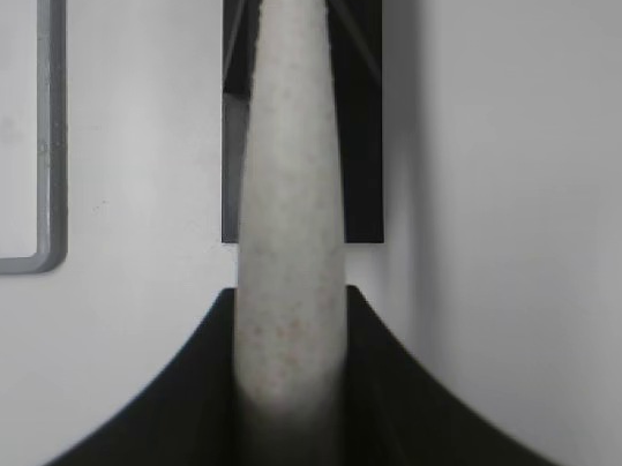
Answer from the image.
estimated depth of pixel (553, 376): 271 millimetres
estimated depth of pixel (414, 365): 88 millimetres
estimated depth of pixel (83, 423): 275 millimetres
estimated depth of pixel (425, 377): 84 millimetres
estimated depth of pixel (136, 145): 278 millimetres
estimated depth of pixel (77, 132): 279 millimetres
